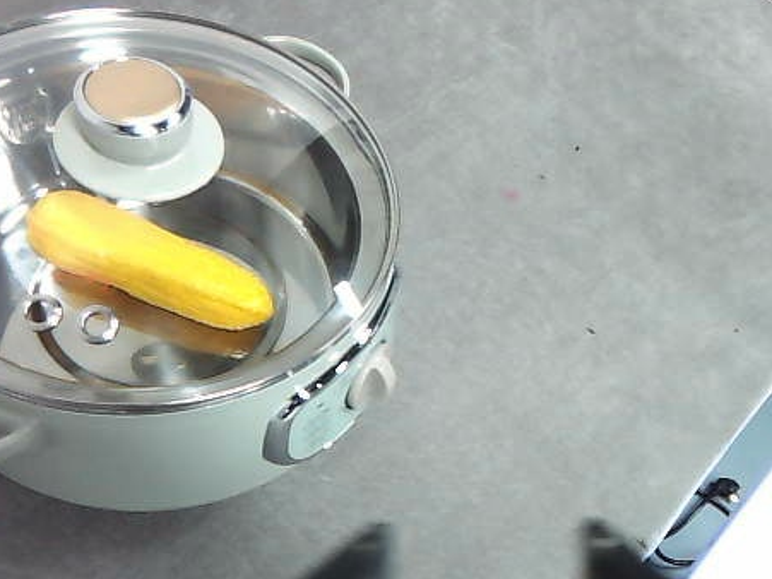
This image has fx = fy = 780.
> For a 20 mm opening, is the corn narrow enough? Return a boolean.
false
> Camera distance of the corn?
about 403 mm
